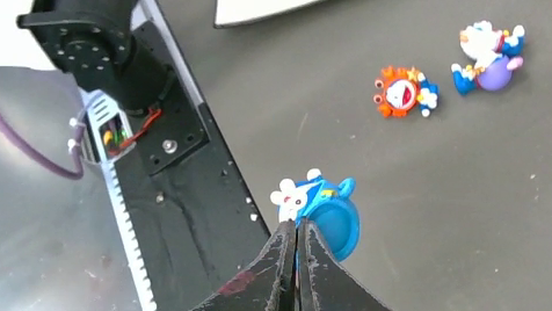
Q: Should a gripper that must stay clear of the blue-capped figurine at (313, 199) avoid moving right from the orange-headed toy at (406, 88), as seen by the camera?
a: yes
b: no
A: b
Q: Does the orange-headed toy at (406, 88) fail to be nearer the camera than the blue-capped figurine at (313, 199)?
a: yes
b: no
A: a
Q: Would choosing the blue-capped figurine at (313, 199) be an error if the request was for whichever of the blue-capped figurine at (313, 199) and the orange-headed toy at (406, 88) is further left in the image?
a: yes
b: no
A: b
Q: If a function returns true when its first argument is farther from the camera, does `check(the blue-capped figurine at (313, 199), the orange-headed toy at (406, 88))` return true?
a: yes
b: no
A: b
